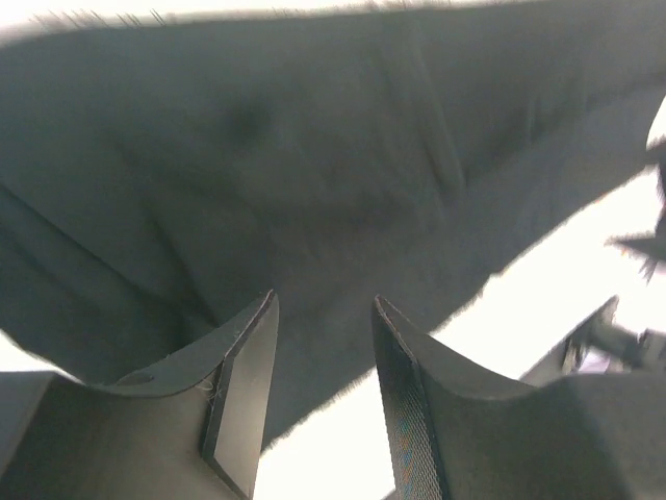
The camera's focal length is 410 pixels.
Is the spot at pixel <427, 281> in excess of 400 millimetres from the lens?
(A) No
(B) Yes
(A) No

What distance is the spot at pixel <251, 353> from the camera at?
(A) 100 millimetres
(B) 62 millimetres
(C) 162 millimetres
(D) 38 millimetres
(A) 100 millimetres

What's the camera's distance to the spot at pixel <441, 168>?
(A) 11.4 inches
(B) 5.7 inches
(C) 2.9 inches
(A) 11.4 inches

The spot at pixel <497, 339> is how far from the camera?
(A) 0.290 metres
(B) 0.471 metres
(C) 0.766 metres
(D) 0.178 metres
(B) 0.471 metres

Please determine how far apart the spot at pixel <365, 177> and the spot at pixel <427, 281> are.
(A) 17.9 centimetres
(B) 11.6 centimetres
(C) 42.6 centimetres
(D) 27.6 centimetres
(B) 11.6 centimetres

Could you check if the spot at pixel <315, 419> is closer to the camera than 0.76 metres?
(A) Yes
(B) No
(A) Yes

